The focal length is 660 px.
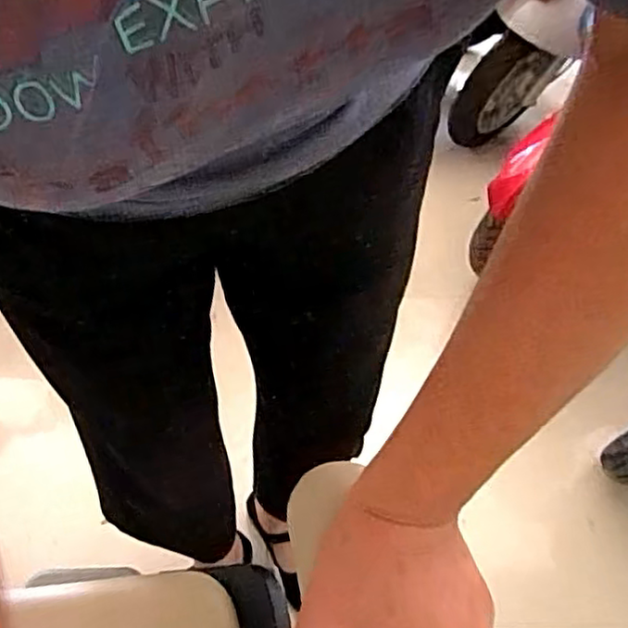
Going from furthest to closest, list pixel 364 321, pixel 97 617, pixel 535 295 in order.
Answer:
pixel 364 321 → pixel 97 617 → pixel 535 295

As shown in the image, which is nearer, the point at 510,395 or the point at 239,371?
the point at 510,395

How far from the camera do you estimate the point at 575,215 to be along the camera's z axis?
254 mm

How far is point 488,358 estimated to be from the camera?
288mm

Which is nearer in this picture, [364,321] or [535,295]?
[535,295]

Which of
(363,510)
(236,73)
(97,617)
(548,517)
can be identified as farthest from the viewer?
(548,517)

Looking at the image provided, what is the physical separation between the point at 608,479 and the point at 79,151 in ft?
4.115

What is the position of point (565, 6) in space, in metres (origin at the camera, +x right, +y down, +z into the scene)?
(0.124, -0.152, 0.386)

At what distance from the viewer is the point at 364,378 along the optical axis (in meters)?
0.742

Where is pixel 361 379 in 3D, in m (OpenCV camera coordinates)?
(0.049, 0.077, 0.744)

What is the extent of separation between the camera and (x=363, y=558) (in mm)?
317

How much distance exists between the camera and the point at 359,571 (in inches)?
12.44

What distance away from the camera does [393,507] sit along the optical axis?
0.317 metres

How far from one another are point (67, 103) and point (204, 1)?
0.049 metres

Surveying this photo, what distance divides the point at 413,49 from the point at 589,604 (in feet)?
3.872

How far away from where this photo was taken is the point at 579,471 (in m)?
1.280

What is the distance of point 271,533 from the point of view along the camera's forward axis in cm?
109.3

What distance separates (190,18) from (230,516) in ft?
2.739

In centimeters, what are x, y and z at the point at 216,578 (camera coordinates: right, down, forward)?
(-8.1, 21.8, 51.3)

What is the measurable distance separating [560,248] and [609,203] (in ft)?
0.074

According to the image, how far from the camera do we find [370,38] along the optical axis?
230 millimetres

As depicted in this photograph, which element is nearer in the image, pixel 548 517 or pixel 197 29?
pixel 197 29

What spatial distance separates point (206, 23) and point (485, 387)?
0.580ft
